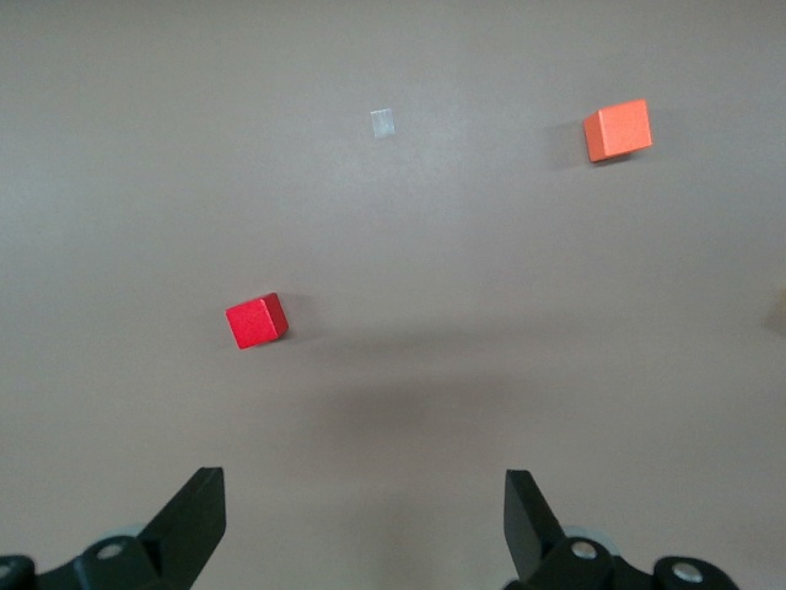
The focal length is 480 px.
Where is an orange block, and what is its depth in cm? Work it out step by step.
Pixel: (615, 129)
Opposite edges: (612, 106), (623, 154)
Span in pixels = √((623 − 612)² + (154 − 106)²) = 49 px
Real span ≈ 5.1 cm
Distance = focal length × real span ÷ span in pixels = 480 × 5.1 ÷ 49 = 50.0 cm
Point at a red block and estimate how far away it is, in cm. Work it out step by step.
Pixel: (258, 320)
Opposite edges: (232, 331), (282, 312)
Span in pixels = √((282 − 232)² + (331 − 312)²) = 53 px
Real span ≈ 6.1 cm
Distance = focal length × real span ÷ span in pixels = 480 × 6.1 ÷ 53 = 55.2 cm
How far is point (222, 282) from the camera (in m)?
0.587
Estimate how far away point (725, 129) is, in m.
0.534
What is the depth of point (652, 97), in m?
0.532
